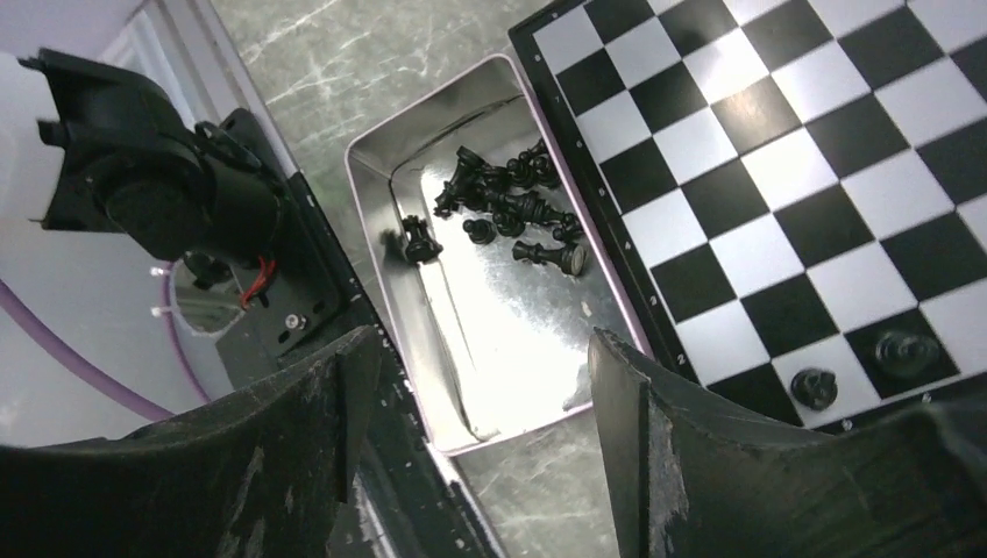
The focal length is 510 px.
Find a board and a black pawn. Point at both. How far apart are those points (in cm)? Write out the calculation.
Board: pixel (769, 122), depth ≈ 24.7 cm
Black pawn: pixel (814, 383), depth ≈ 22.0 cm
Gap in the image plane ≈ 12.3 cm
Depth gap = 24.7 − 22.0 = 2.7 cm
Distance = √(gap in the image plane² + depth gap²) = √(12.3² + 2.7²) = 12.6 cm
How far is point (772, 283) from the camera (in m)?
0.236
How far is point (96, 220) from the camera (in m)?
0.250
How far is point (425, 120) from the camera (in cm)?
30.5
